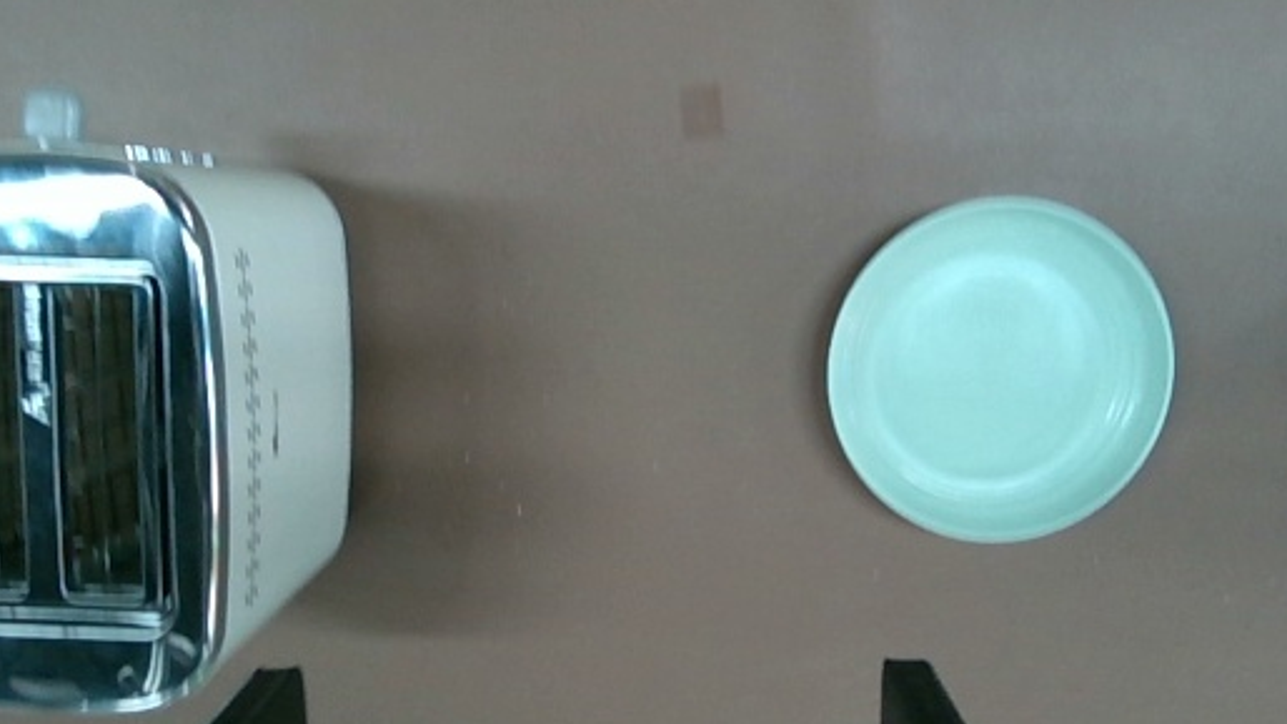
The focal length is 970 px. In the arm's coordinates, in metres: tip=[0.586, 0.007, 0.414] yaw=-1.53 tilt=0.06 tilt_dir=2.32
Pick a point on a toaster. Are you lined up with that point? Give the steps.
Toaster: at (111, 359)
Going straight down, the gripper lands at: (675, 335)
Offset right in the picture ≈ -0.249 m
Offset up in the picture ≈ 0.015 m (measured in the arm's xy plane; from this camera angle, the point appears below the landing spot)
Picture right, in the arm's axes = (cos(yaw), sin(yaw)) = (cos(-1.53), sin(-1.53)) = (0.041, -0.999)
Picture up, in the arm's axes = (-sin(yaw), cos(yaw)) = (0.999, 0.041)
Move = offset right · picture right + offset up · picture up = -0.249 · (0.041, -0.999) + 0.015 · (0.999, 0.041) = (0.005, 0.249) m
Goal = tip + move = (0.586, 0.007) + (0.005, 0.249) = (0.591, 0.256) m
Distance to move = √(0.005² + 0.249²) = 0.249 m
Lined up (within 0.02 m)? 0.249 ≥ 0.02, so no
